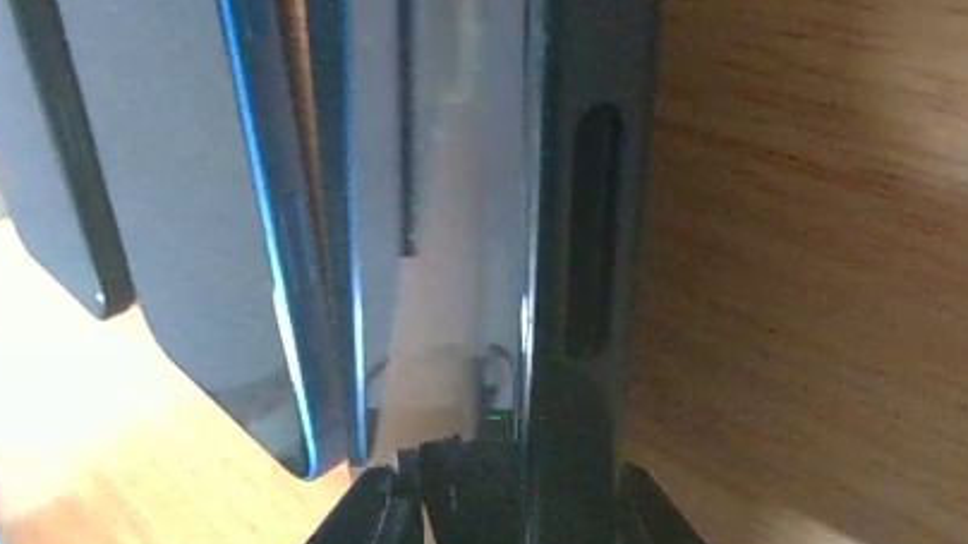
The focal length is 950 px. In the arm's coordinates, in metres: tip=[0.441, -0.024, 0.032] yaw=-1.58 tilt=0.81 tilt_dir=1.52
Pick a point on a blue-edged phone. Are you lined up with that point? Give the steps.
Blue-edged phone: at (250, 46)
Going straight down, the gripper lands at: (500, 516)
Offset right in the image ≈ -0.061 m
Offset up in the image ≈ 0.034 m
Image right, in the arm's axes = (cos(yaw), sin(yaw)) = (cos(-1.58), sin(-1.58)) = (-0.009, -1.000)
Image up, in the arm's axes = (-sin(yaw), cos(yaw)) = (1.000, -0.009)
Move = offset right · image right + offset up · image up = -0.061 · (-0.009, -1.000) + 0.034 · (1.000, -0.009) = (0.035, 0.061) m
Target = tip + move = (0.441, -0.024) + (0.035, 0.061) = (0.476, 0.037) m
Distance to move = √(0.035² + 0.061²) = 0.070 m
Lined up (within 0.02 m)? 0.070 ≥ 0.02, so no
